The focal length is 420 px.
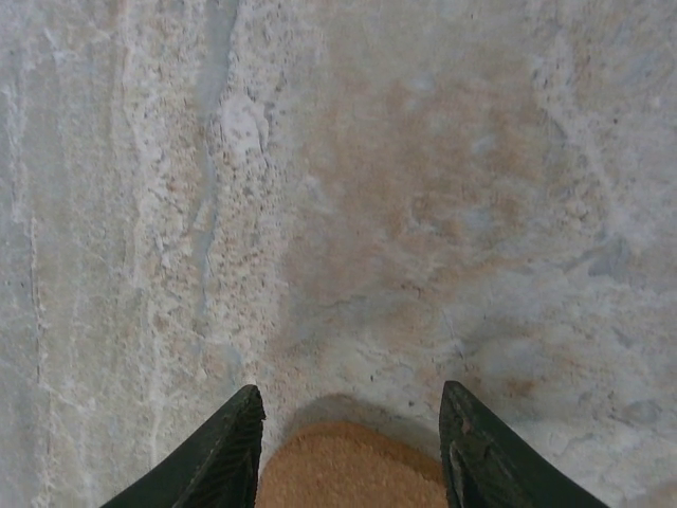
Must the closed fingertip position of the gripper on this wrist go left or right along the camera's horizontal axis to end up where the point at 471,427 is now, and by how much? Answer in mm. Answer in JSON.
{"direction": "right", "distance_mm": 20}

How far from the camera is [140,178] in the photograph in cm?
11.5

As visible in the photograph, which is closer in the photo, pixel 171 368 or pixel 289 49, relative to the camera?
pixel 289 49

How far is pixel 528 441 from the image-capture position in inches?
3.62

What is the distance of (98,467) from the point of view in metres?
0.134

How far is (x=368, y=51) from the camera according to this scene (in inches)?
3.62

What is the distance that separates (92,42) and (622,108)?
0.132m

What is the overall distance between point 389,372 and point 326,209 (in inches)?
1.66

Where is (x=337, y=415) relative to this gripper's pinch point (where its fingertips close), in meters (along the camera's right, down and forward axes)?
(-0.003, 0.006, 0.010)

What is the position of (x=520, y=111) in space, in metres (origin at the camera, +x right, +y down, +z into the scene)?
(0.037, -0.029, 0.084)

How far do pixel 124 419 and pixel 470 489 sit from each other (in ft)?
0.345

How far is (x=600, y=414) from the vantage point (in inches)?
3.42

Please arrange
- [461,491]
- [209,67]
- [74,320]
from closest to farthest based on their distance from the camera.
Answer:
[461,491], [209,67], [74,320]

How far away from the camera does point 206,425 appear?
0.237ft

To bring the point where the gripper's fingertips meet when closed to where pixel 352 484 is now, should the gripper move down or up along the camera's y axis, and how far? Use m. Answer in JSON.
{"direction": "down", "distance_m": 0.021}

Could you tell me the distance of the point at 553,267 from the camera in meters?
0.086

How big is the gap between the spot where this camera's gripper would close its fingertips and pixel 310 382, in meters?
0.016

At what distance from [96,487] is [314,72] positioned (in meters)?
0.146

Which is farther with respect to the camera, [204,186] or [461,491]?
[204,186]

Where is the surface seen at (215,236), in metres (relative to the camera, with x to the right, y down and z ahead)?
(-0.034, -0.005, 0.110)

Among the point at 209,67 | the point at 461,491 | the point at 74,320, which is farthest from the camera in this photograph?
the point at 74,320

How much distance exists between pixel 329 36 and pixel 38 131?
3.73 inches

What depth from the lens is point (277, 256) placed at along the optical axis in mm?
105

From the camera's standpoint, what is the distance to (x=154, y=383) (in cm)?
12.2

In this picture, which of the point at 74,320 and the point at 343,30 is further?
the point at 74,320

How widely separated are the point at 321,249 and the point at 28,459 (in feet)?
0.445

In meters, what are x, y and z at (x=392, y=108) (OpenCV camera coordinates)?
(0.011, -0.032, 0.092)
